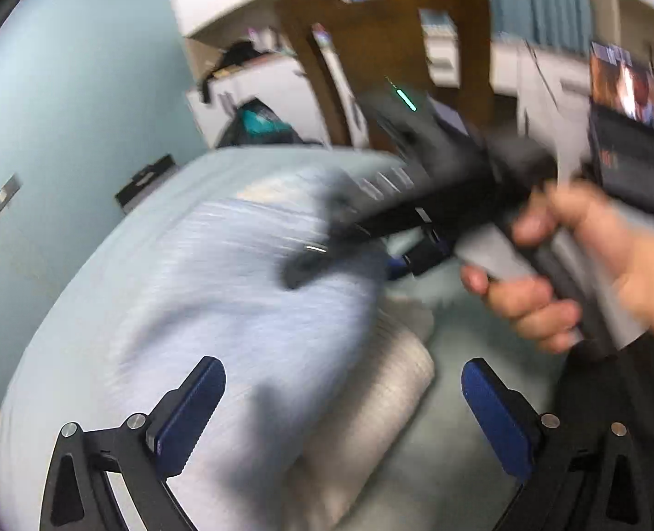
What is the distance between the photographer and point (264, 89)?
118.8 centimetres

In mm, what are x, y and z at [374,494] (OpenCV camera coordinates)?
(33, 173, 161)

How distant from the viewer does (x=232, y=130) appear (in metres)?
1.177

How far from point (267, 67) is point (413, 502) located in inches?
58.97

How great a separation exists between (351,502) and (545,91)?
1160 mm

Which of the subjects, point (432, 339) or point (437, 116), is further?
point (432, 339)

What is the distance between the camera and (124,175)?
1.290 metres

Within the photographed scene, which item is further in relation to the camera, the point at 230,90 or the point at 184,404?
the point at 230,90

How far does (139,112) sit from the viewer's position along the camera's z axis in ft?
4.028

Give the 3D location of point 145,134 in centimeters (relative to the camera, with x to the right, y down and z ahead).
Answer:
(-110.2, -78.7, 132.0)

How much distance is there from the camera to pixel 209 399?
3.63 inches

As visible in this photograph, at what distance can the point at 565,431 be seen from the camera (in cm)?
4.8

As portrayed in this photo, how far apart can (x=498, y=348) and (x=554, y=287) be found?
13.2 centimetres

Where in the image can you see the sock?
(211, 307)

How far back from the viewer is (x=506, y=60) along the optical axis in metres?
0.626

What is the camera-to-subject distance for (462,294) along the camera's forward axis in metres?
0.257

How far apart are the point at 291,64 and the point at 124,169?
109.4cm

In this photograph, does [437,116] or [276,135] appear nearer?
[437,116]
